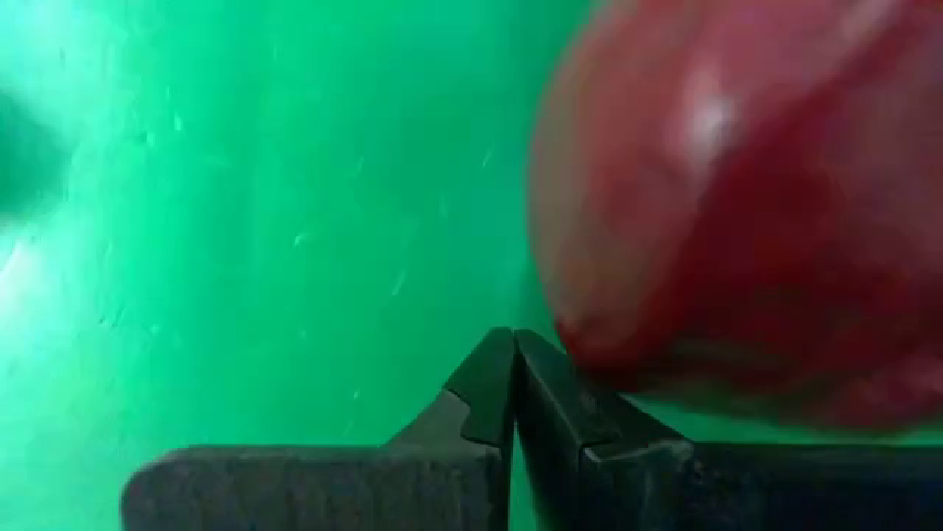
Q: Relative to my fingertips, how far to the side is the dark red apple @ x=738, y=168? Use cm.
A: Right: 2.8 cm
